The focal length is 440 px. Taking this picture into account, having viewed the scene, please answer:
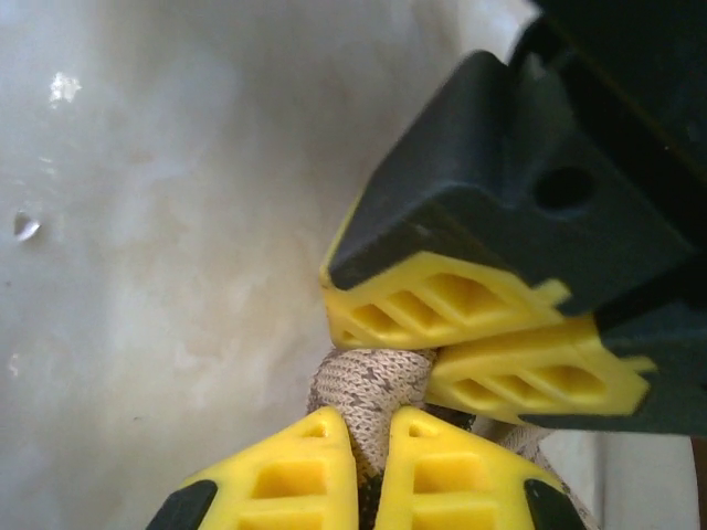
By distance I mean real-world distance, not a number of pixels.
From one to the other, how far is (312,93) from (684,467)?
0.266 m

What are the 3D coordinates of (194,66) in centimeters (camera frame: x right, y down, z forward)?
(-3.5, -4.5, 9.6)

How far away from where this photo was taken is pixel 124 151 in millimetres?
86

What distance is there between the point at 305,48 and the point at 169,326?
8.0cm

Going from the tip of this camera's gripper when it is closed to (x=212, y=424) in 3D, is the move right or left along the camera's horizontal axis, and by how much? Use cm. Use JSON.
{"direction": "left", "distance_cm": 3.2}

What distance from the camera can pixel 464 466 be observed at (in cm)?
6.8

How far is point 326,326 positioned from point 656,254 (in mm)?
83

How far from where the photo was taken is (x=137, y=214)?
87mm

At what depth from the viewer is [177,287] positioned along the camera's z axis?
0.300ft

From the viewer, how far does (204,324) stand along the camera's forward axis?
0.312ft

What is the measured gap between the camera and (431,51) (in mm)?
153

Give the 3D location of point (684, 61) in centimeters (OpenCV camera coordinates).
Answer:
(2.3, -1.4, 2.9)

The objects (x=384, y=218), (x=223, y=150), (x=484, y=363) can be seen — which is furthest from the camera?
(x=223, y=150)

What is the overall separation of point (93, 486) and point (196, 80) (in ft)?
0.279

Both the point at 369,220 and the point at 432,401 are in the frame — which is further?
the point at 432,401

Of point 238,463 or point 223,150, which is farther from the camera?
point 223,150

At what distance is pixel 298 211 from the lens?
0.370 feet

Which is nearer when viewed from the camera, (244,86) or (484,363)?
(484,363)

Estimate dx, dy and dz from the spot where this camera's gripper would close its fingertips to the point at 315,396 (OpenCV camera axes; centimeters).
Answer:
(-0.9, -0.8, 0.1)

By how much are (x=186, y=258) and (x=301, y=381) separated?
42mm

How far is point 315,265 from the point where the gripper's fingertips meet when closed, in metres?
0.044

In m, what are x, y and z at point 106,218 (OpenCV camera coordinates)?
(-0.048, -0.010, 0.083)

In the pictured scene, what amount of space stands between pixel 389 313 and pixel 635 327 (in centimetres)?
3.7

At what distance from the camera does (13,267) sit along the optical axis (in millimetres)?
73

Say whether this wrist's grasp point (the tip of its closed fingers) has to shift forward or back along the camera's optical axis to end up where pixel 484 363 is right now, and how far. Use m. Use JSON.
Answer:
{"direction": "back", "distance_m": 0.017}

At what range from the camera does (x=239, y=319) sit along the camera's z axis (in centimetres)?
10.0

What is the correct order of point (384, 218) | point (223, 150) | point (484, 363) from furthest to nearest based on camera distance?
point (223, 150) > point (484, 363) > point (384, 218)
